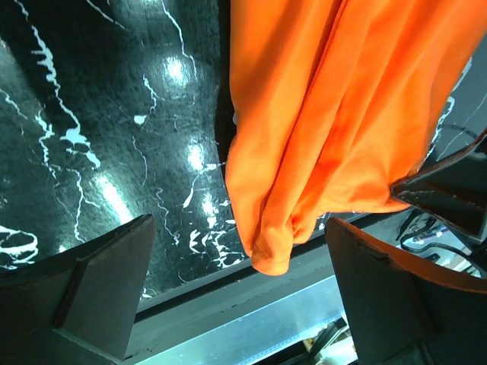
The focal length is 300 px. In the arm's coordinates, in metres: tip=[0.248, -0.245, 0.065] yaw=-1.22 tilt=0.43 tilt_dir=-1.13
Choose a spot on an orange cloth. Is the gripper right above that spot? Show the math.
Orange cloth: pixel (342, 84)
Spot straight below the gripper: (204, 157)
Offset right in the picture ≈ 0.073 m
Offset up in the picture ≈ 0.045 m
Picture right, in the arm's axes = (cos(yaw), sin(yaw)) = (cos(-1.22), sin(-1.22)) = (0.344, -0.939)
Picture up, in the arm's axes = (-sin(yaw), cos(yaw)) = (0.939, 0.344)
Move = offset right * picture right + offset up * picture up = 0.073 * (0.344, -0.939) + 0.045 * (0.939, 0.344) = (0.067, -0.053) m
Target = tip + move = (0.248, -0.245) + (0.067, -0.053) = (0.315, -0.298) m
Length of the move = sqrt(0.067^2 + (-0.053)^2) = 0.085 m
Lined up (within 0.02 m)? 0.085 >= 0.02, so no
